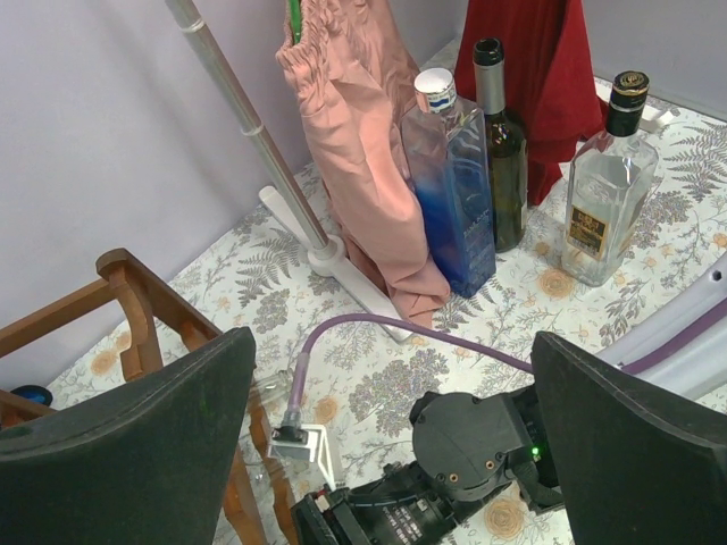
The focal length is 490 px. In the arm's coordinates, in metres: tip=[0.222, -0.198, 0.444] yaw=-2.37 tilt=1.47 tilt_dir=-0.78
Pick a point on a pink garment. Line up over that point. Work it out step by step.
Pink garment: pixel (348, 65)
Where the gripper would land: (452, 464)
Offset right in the picture ≈ -0.071 m
Offset up in the picture ≈ 0.350 m
Picture right, in the arm's axes = (cos(yaw), sin(yaw)) = (cos(-2.37), sin(-2.37)) = (-0.717, -0.697)
Picture up, in the arm's axes = (-sin(yaw), cos(yaw)) = (0.697, -0.717)
Move = offset right · picture right + offset up · picture up = -0.071 · (-0.717, -0.697) + 0.350 · (0.697, -0.717) = (0.295, -0.201) m
New position = tip + move = (0.222, -0.198) + (0.295, -0.201) = (0.517, -0.399) m
Distance to move = √(0.295² + (-0.201)²) = 0.357 m
Already lined up (within 0.02 m)? 0.357 ≥ 0.02, so no
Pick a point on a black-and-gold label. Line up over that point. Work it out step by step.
Black-and-gold label: pixel (585, 227)
Where the gripper would land: (452, 464)
Offset right in the picture ≈ 0.148 m
Offset up in the picture ≈ 0.280 m
Picture right, in the arm's axes = (cos(yaw), sin(yaw)) = (cos(-2.37), sin(-2.37)) = (-0.717, -0.697)
Picture up, in the arm's axes = (-sin(yaw), cos(yaw)) = (0.697, -0.717)
Move = offset right · picture right + offset up · picture up = 0.148 · (-0.717, -0.697) + 0.280 · (0.697, -0.717) = (0.089, -0.304) m
New position = tip + move = (0.222, -0.198) + (0.089, -0.304) = (0.311, -0.502) m
Distance to move = √(0.089² + (-0.304)²) = 0.317 m
Already lined up (within 0.02 m)? 0.317 ≥ 0.02, so no
